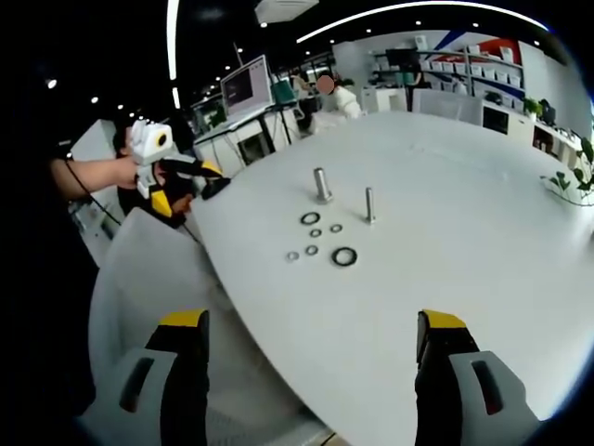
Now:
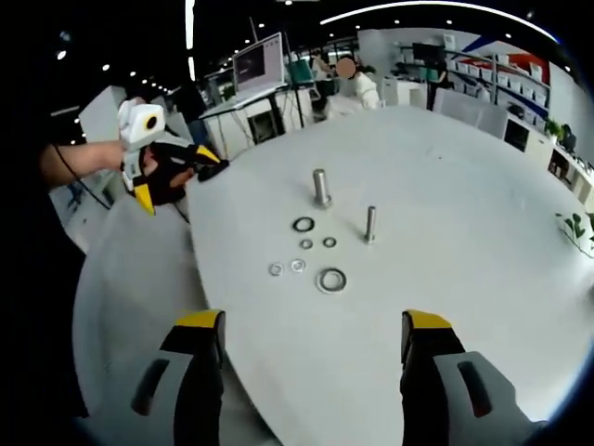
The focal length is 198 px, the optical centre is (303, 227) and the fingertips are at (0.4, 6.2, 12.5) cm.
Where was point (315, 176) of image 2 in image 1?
[315, 174]
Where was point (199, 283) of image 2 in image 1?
[218, 284]
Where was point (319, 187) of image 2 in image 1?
[320, 184]
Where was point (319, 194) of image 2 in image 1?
[321, 190]
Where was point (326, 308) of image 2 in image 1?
[341, 282]
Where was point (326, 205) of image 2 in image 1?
[328, 200]
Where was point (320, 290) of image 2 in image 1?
[334, 266]
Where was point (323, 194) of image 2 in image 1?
[324, 190]
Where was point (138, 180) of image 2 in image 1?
[154, 188]
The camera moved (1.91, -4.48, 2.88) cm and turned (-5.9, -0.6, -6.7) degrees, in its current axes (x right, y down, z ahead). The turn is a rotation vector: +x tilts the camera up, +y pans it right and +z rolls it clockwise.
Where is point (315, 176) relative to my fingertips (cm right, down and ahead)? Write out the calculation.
Match in image 1: (315, 174)
Lens distortion: small
With the camera's turn undone = (315, 174) rotated by (5.9, 0.6, 6.7) degrees = (325, 153)
Shift in y = 153 - 176 = -23 px
Pixels from centre = 153 - 227 = -74 px
Depth = (focal length * move down - pixels from centre * move ahead) / shift = (198 * (-4.48) - (-74) * 2.88) / (-23) = (-887.04 - (-213.12)) / (-23) = -673.92 / (-23) = 29.3 cm
Right of the camera: about 1.7 cm
Down from the camera: about -7.9 cm
From the fingertips = (right, down, depth) - fingertips = (1.7, -7.9, 29.3) - (0.4, 6.2, 12.5) = (1.3, -14.1, 16.8) cm
Between the fingers? no
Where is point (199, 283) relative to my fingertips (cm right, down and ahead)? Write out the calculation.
Match in image 1: (218, 284)
Lens distortion: too large to triangulate
Depth by eye: about 28.3 cm
Right of the camera: about -17.2 cm
Down from the camera: about 9.2 cm
From the fingertips = (right, down, depth) - fingertips = (-17.2, 9.2, 28.3) - (0.4, 6.2, 12.5) = (-17.6, 3.0, 15.8) cm
Between the fingers? no
